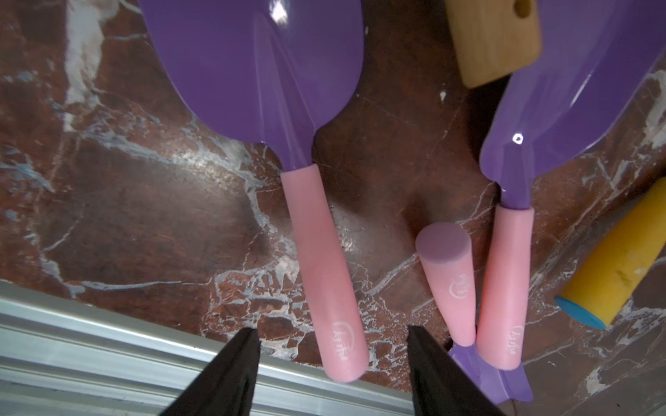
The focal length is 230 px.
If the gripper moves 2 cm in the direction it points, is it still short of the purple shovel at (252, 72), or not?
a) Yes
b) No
a
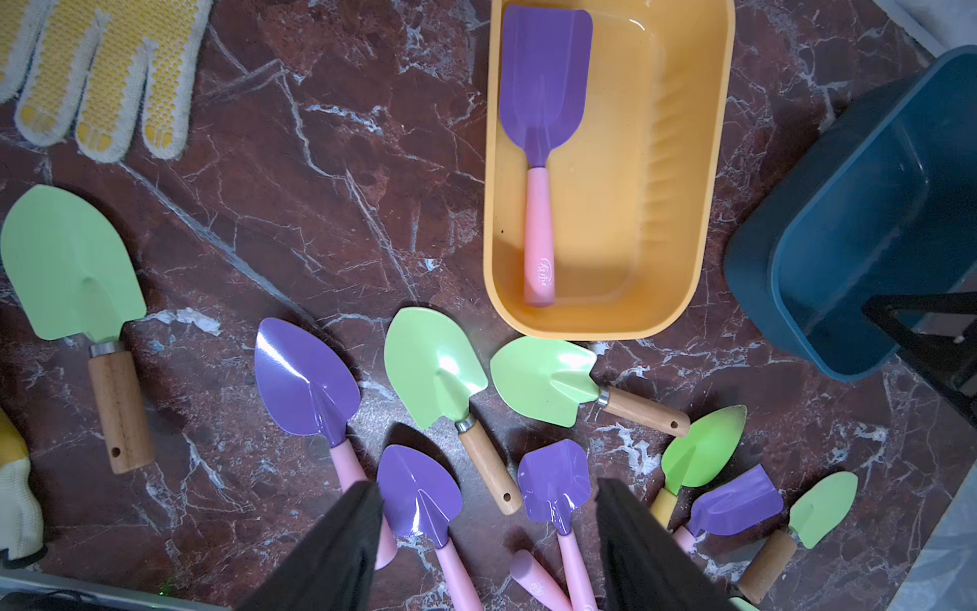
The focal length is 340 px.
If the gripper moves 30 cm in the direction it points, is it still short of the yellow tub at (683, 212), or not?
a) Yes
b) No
b
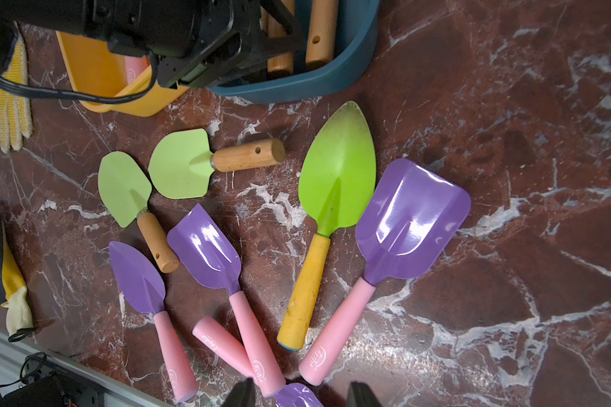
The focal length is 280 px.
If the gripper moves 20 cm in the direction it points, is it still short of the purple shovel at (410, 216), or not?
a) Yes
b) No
b
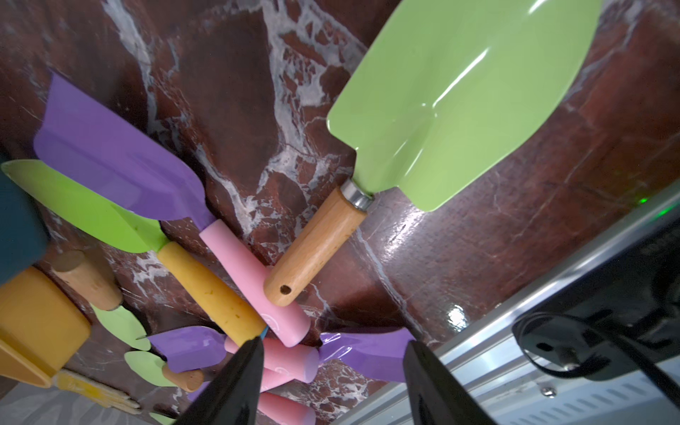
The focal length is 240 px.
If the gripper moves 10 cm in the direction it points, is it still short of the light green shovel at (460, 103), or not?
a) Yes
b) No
b
